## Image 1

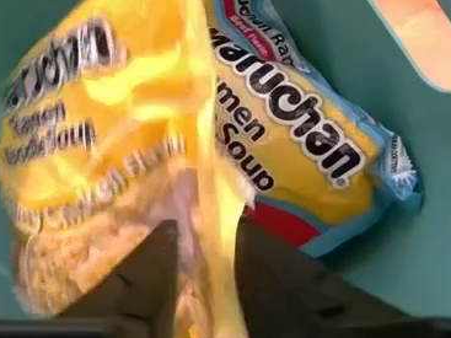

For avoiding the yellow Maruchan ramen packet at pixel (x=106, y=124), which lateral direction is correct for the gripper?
right
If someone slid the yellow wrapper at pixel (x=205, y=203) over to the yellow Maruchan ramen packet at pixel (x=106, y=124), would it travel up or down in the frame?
up
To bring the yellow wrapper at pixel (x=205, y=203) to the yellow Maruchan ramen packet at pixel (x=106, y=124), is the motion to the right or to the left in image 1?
left
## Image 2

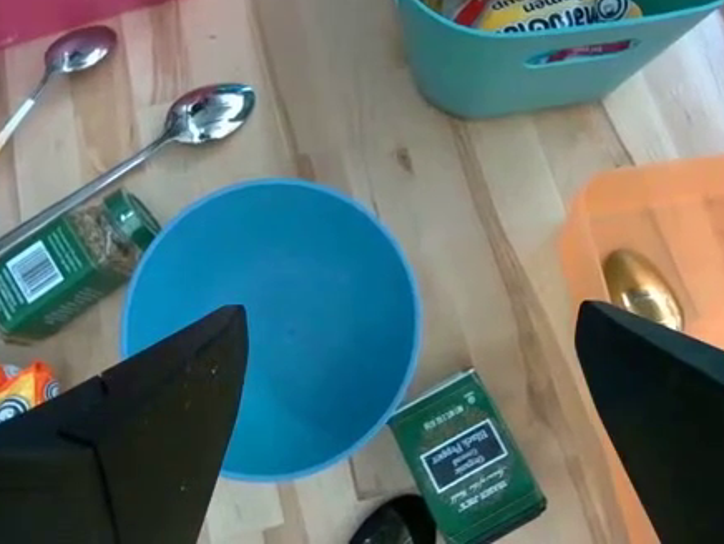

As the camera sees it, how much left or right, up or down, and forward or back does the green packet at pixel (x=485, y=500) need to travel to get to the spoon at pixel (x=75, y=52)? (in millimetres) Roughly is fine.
269 left / 269 up / 93 forward
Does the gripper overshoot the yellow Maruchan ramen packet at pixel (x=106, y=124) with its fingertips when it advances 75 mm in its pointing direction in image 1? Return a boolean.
true
